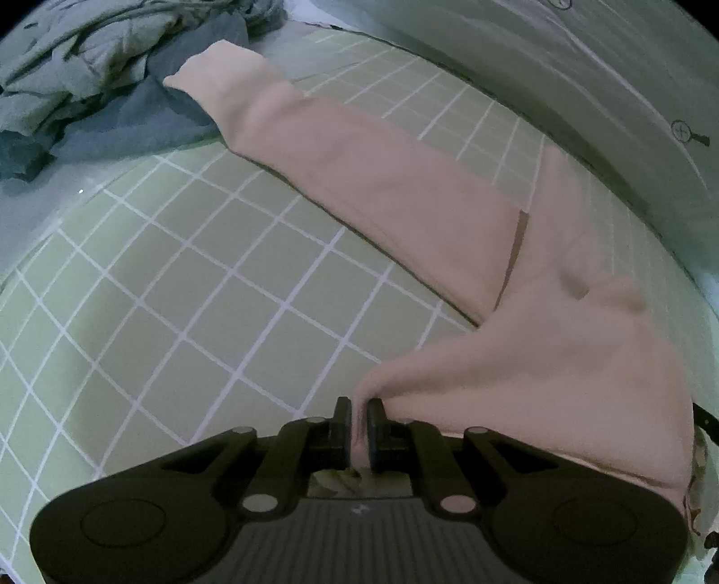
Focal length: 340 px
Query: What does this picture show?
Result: It shows a black gripper handling a pink cloth on a green mat with white grid lines, with crumpled grey fabric nearby.
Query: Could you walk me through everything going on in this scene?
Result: A black two-fingered gripper reaches in from the bottom and grips a pink piece of fabric, which lies partly bunched and partly stretched out on a pale green mat with white grid lines. A pile of crumpled grey and bluish fabric sits at the upper left. A greyish surface with small dark printed symbols runs along the upper right.
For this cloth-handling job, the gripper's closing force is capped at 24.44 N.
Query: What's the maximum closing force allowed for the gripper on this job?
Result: 24.44 N
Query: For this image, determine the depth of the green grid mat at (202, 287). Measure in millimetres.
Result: roughly 179 mm
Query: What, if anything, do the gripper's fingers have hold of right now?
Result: The fingers are pinching an edge of a soft pink cloth.
